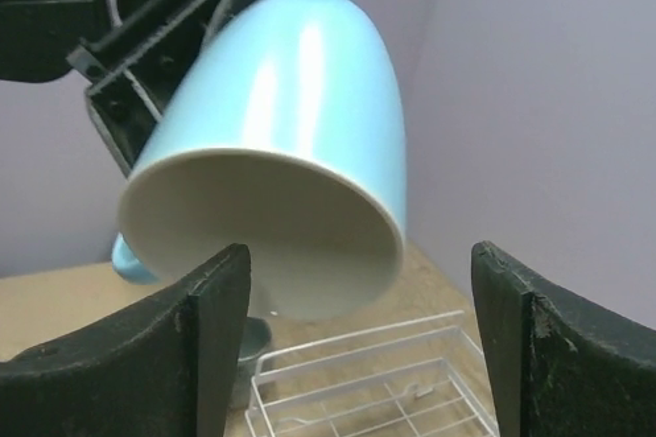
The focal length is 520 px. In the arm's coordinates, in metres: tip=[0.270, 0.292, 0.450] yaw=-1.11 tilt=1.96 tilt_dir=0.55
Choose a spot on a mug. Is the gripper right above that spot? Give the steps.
Mug: at (291, 137)
Going straight down, the gripper lands at: (359, 252)
Error right in the picture ≈ -0.025 m
Error up in the picture ≈ -0.005 m (measured parallel to the ground, though from here the point appears above the landing spot)
Picture right, in the arm's axes = (cos(yaw), sin(yaw)) = (cos(-1.11), sin(-1.11)) = (0.445, -0.896)
Picture up, in the arm's axes = (-sin(yaw), cos(yaw)) = (0.896, 0.445)
Move = error right * picture right + error up * picture up = -0.025 * (0.445, -0.896) + (-0.005) * (0.896, 0.445) = (-0.016, 0.020) m
New position = tip + move = (0.270, 0.292) + (-0.016, 0.020) = (0.254, 0.312) m
Length of the move = sqrt((-0.016)^2 + 0.020^2) = 0.026 m
Lined up (within 0.02 m)? 0.026 >= 0.02, so no
